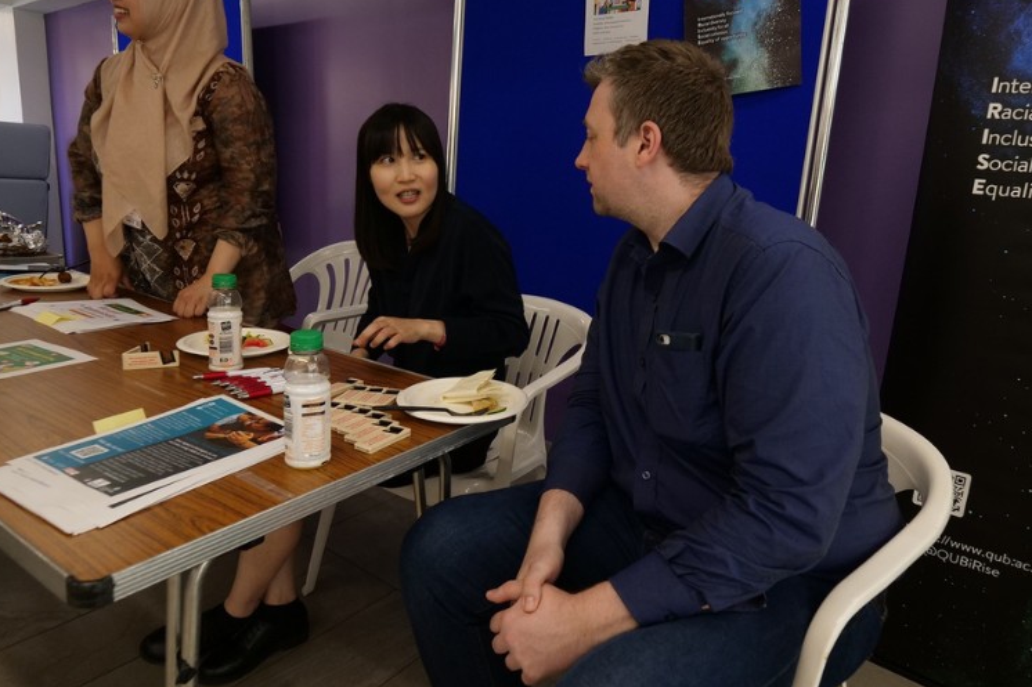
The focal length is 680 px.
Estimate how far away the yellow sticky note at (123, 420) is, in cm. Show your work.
Edges: (92, 428), (145, 413)
Physical span ≈ 8.3 cm
Span in the image = √((145 − 92)² + (428 − 413)²) = 55 px
Distance from the camera = focal length × physical span / span in the image = 680 × 8.3 / 55 = 102.6 cm
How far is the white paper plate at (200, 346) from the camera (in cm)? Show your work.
Edges: (176, 342), (288, 342)
Physical span ≈ 24.1 cm
Span in the image = 288 − 176 = 112 px
Distance from the camera = focal length × physical span / span in the image = 680 × 24.1 / 112 = 146.3 cm
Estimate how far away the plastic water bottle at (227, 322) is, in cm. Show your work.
Edges: (224, 273), (224, 371)
Physical span ≈ 19.1 cm
Span in the image = 371 − 273 = 98 px
Distance from the camera = focal length × physical span / span in the image = 680 × 19.1 / 98 = 132.5 cm
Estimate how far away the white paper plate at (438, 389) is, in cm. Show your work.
Edges: (396, 401), (525, 401)
Physical span ≈ 22.9 cm
Span in the image = 525 − 396 = 129 px
Distance from the camera = focal length × physical span / span in the image = 680 × 22.9 / 129 = 120.7 cm
